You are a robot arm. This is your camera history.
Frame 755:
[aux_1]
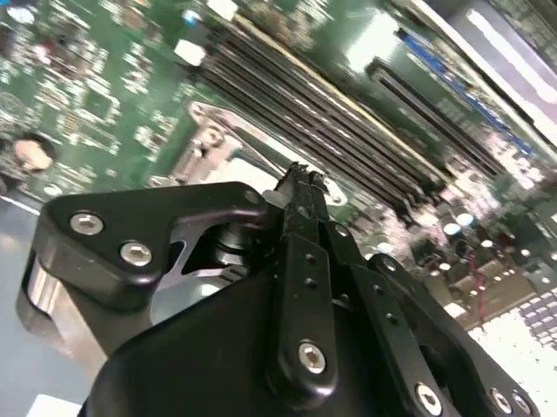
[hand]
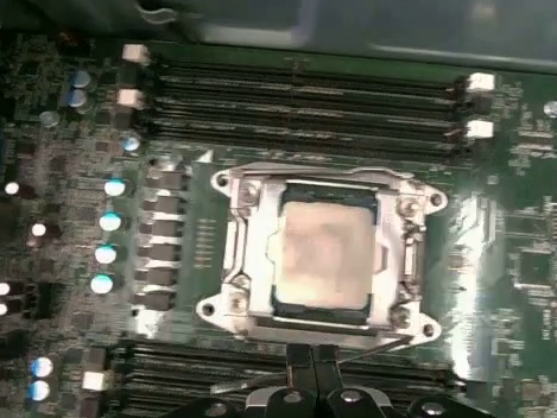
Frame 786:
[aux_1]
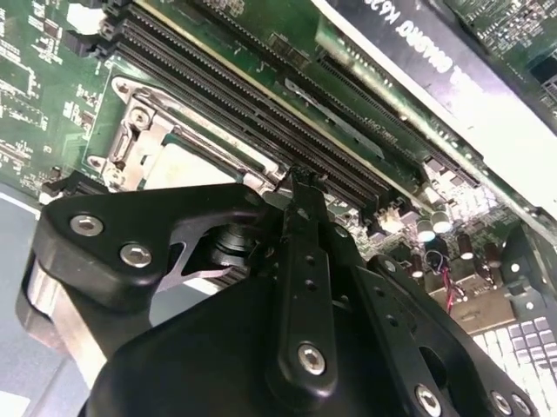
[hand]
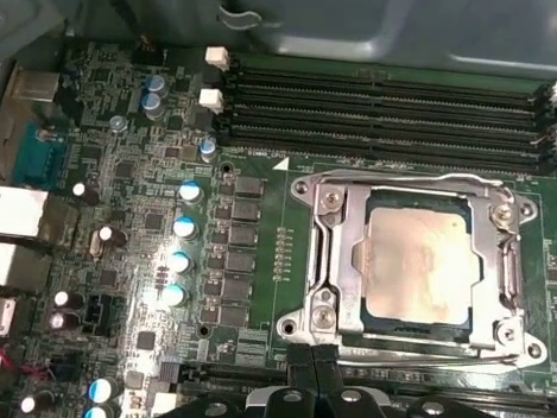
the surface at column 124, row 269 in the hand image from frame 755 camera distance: 20.6cm.
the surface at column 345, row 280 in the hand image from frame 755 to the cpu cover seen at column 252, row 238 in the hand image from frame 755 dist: 4.3cm.
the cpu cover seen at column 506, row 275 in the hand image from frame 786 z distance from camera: 18.2cm.
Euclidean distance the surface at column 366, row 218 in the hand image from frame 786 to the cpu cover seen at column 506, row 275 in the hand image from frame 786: 5.8cm.
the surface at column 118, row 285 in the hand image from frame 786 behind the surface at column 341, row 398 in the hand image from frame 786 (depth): 7.0cm.
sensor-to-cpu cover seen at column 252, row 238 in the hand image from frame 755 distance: 20.1cm.
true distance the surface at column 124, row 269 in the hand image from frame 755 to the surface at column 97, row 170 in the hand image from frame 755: 4.6cm.
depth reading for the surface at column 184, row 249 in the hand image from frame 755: 20.6cm.
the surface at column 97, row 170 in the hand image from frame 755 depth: 21.0cm.
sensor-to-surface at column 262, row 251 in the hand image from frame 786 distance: 19.0cm.
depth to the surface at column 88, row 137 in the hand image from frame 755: 21.1cm.
